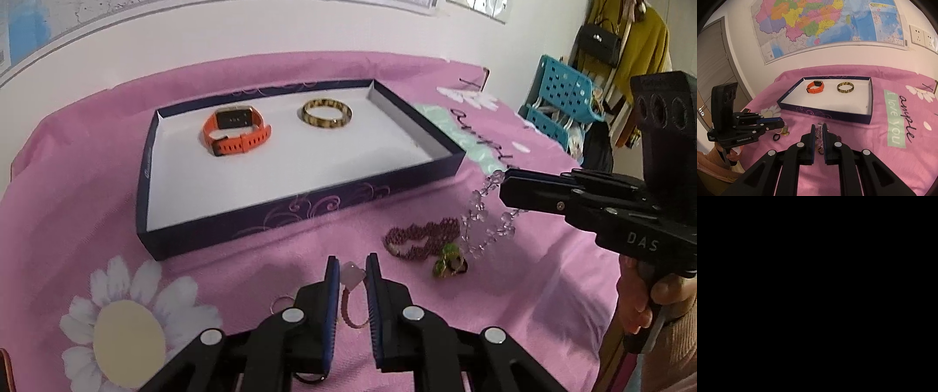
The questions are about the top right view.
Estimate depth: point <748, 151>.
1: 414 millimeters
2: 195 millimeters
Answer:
2
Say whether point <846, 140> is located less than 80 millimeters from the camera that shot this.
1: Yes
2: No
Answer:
2
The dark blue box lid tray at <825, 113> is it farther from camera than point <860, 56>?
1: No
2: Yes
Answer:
1
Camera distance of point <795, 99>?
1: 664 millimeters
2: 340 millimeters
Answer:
2
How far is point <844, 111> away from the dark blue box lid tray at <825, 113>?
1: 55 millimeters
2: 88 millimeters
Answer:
1
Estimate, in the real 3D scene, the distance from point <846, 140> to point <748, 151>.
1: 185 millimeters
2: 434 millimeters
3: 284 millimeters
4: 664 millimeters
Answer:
3
